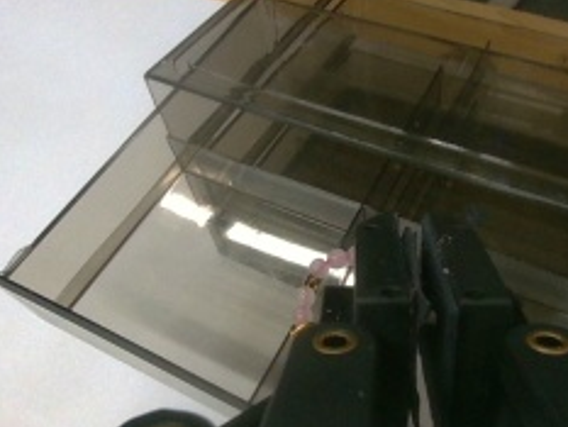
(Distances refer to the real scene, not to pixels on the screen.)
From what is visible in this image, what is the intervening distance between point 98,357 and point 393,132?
0.161 m

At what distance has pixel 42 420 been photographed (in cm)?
22.3

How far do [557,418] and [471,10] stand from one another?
22.4cm

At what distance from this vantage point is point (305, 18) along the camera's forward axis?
240mm

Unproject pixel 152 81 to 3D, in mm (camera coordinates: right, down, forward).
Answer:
(-41, -42, 178)

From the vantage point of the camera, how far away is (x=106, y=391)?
0.742ft

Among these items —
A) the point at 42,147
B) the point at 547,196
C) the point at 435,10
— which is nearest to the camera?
the point at 547,196

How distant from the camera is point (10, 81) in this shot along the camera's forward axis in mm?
370

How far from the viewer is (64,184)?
30.5 cm

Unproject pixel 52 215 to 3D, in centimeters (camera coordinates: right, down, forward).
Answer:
(-11.8, 0.2, 29.2)

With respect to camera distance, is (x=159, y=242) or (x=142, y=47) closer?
(x=159, y=242)

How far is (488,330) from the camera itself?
0.072 metres

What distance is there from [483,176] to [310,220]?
6.6 centimetres

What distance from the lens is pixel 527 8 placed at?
0.222 metres

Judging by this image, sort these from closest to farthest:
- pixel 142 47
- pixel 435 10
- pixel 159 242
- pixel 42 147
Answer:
pixel 435 10 < pixel 159 242 < pixel 42 147 < pixel 142 47

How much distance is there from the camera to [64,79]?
0.364 metres

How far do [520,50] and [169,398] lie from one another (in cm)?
21.7

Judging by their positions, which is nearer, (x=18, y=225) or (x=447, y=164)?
(x=447, y=164)

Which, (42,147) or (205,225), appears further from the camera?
(42,147)

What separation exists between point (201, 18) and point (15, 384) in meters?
0.265

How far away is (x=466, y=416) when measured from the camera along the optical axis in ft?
0.244

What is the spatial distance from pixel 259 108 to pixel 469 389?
0.378ft

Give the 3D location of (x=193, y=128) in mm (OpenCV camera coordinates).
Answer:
(-30, -29, 186)
